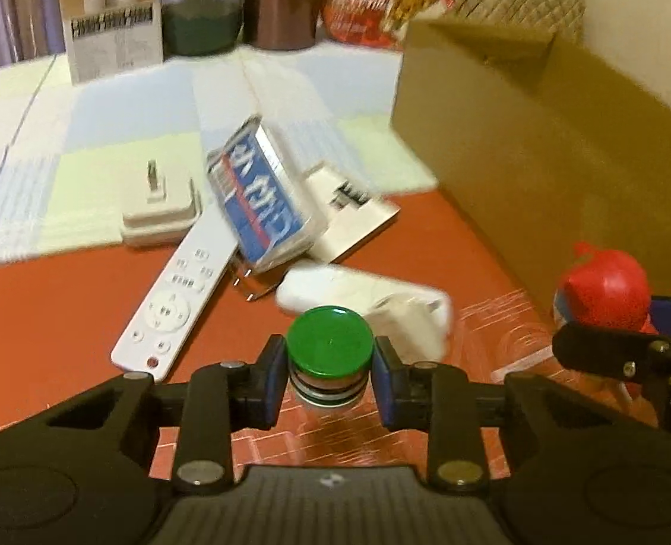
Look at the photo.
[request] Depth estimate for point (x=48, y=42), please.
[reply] around 107.7 cm
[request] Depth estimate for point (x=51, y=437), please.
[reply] around 6.3 cm
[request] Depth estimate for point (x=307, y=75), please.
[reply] around 53.3 cm
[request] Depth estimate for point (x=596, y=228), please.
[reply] around 24.0 cm
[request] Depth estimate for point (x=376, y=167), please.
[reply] around 41.3 cm
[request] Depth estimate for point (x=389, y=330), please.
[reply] around 24.1 cm
